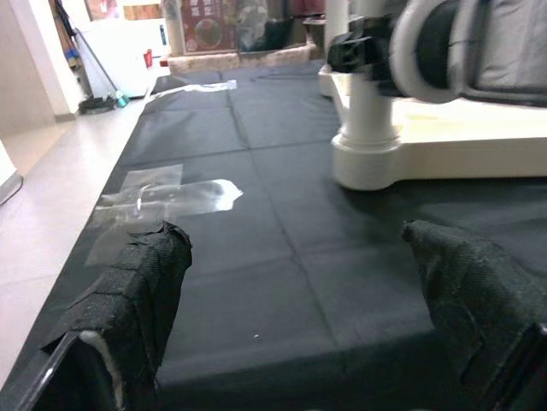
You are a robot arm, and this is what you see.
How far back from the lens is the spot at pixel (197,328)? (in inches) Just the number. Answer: 7.2
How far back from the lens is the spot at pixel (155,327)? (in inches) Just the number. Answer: 3.0
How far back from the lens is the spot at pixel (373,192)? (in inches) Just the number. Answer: 11.5
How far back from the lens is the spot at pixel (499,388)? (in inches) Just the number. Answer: 2.6
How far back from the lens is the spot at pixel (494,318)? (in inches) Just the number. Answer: 2.6
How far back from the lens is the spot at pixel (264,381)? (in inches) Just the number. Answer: 6.2
